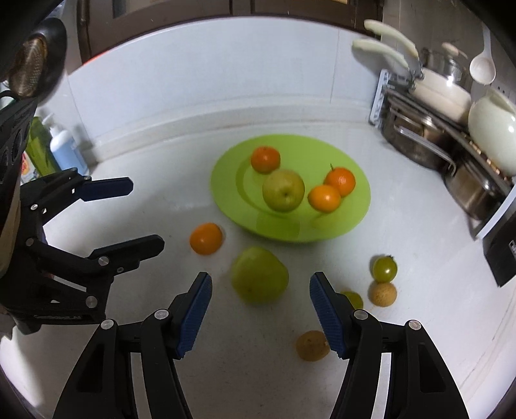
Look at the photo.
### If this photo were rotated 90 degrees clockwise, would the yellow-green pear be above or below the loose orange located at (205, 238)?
below

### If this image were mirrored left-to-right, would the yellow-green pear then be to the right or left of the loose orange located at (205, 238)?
left

